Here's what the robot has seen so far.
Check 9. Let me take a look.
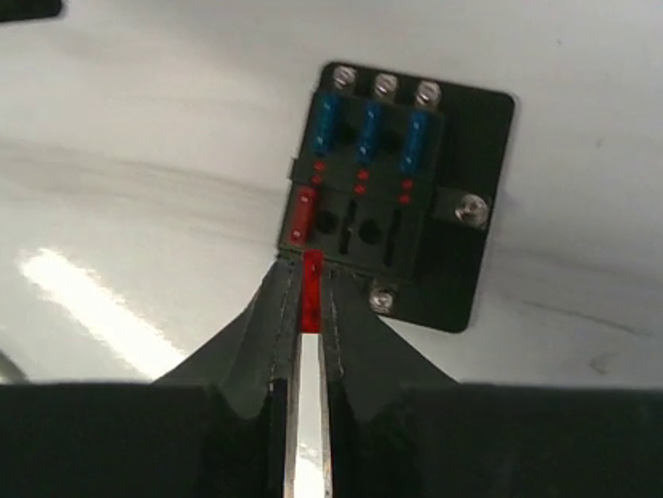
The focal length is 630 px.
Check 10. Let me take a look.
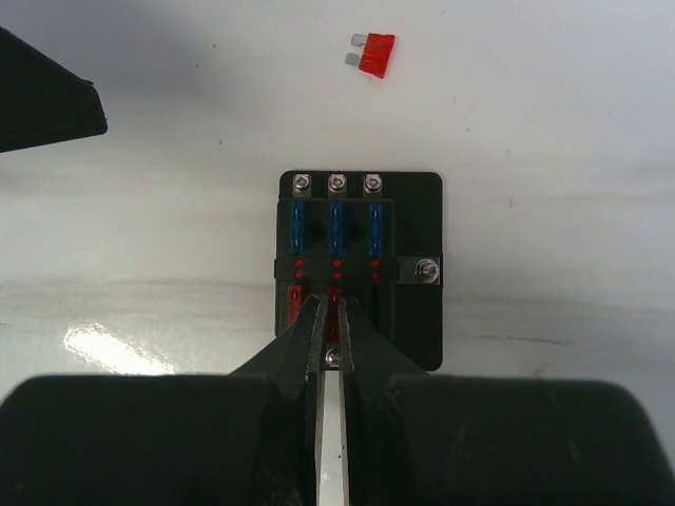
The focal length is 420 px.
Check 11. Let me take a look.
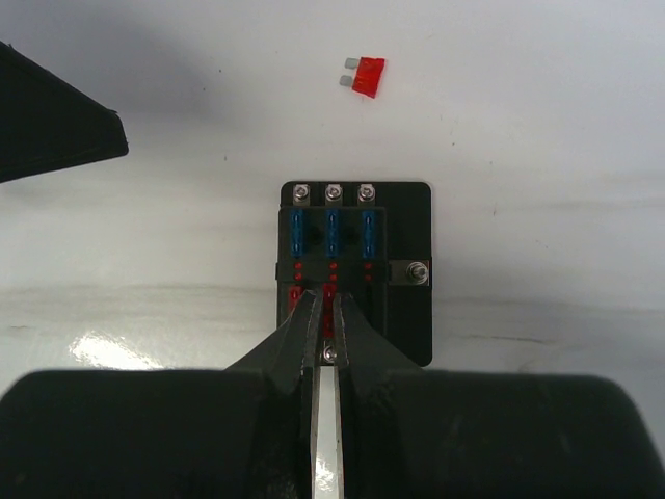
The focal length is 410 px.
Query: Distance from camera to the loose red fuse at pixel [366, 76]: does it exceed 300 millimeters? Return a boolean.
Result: False
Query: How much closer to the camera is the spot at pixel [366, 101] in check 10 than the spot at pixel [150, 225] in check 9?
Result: 53 millimeters.
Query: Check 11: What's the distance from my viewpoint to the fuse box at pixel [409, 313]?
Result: 185 millimeters.
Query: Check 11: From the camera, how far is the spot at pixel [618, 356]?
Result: 186 millimeters.
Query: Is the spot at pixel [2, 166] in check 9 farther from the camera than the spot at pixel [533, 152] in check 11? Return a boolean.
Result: True
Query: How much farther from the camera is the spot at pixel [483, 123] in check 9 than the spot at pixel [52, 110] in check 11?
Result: 107 millimeters.
